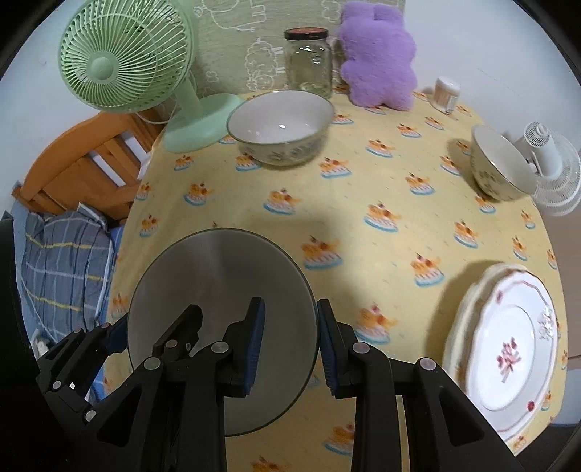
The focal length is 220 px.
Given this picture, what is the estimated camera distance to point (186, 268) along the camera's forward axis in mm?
146

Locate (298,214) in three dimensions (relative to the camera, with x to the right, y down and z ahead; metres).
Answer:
(0.011, -0.038, 0.247)

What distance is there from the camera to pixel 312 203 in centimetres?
25.1

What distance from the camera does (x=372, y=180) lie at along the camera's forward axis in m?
0.26

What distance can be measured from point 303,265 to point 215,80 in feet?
1.42

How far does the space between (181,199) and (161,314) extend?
0.639ft

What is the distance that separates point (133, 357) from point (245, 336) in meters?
0.10

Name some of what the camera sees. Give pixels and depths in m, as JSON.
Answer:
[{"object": "desk", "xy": [362, 189], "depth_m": 0.253}]

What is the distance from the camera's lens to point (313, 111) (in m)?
0.25

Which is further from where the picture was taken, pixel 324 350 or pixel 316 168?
pixel 316 168

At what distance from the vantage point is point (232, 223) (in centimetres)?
25.3

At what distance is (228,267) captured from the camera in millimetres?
144

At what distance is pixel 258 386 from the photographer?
0.350ft

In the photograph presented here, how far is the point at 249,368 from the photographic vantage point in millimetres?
72

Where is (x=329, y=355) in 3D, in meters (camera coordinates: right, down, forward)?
(0.015, 0.041, 0.078)

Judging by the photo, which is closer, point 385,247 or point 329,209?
point 385,247

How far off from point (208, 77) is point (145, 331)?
481 mm

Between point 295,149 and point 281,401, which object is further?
point 295,149
